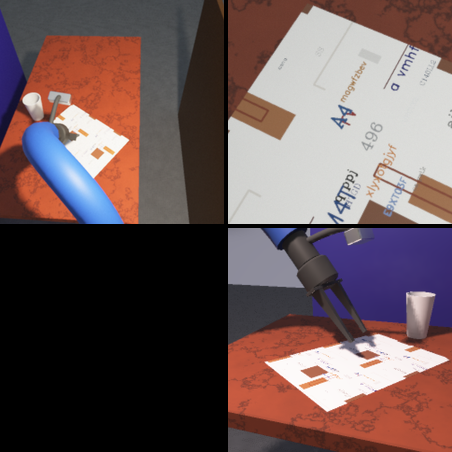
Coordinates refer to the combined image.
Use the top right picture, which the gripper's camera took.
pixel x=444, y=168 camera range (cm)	21.6
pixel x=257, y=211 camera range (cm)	21.9
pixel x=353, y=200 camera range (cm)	21.5
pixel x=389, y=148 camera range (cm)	22.4
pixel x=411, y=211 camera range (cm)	20.9
